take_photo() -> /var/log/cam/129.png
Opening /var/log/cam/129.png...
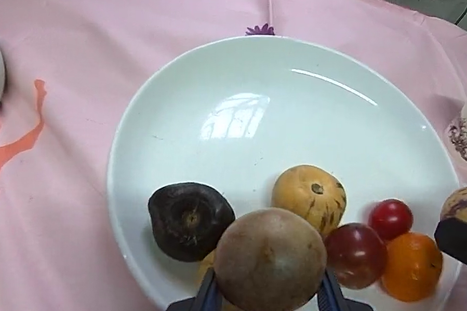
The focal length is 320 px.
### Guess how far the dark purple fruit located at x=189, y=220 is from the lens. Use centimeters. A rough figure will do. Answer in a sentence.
The estimated depth of the dark purple fruit located at x=189, y=220 from the camera is 17 centimeters.

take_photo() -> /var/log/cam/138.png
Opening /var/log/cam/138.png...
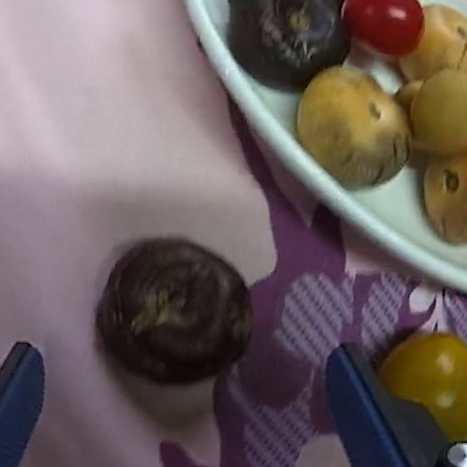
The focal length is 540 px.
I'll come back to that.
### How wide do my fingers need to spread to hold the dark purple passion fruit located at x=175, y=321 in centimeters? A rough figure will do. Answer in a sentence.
The breadth of the dark purple passion fruit located at x=175, y=321 is about 4 centimeters.

